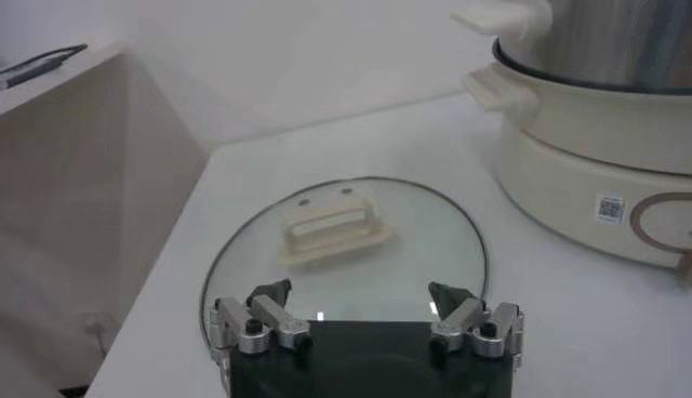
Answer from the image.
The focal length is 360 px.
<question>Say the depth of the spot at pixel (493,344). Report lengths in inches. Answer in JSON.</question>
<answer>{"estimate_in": 5.7}</answer>
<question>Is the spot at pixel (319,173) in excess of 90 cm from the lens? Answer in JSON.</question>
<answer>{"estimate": false}</answer>
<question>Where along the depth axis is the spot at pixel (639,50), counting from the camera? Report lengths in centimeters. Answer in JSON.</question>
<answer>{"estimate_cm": 20.3}</answer>
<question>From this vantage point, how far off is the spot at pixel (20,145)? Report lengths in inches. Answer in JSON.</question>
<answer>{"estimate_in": 25.5}</answer>
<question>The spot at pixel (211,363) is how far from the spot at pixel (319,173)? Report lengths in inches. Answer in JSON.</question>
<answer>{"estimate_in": 11.0}</answer>
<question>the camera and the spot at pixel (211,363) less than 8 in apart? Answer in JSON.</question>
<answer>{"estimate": false}</answer>
